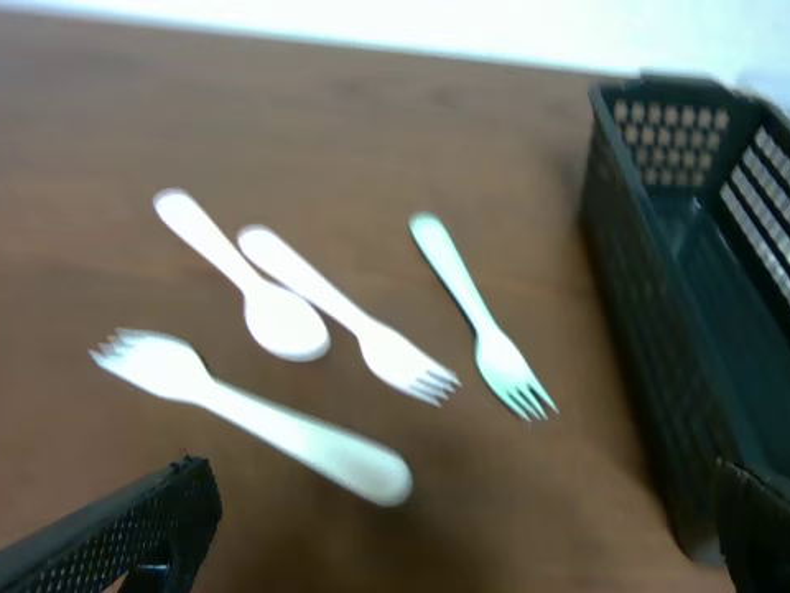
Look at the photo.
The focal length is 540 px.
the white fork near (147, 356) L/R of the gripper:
left
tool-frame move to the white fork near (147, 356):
14.9 cm left, 6.6 cm down and 14.6 cm forward
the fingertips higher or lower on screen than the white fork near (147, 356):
lower
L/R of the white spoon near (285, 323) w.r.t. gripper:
left
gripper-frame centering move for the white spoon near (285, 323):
9.0 cm left and 6.3 cm down
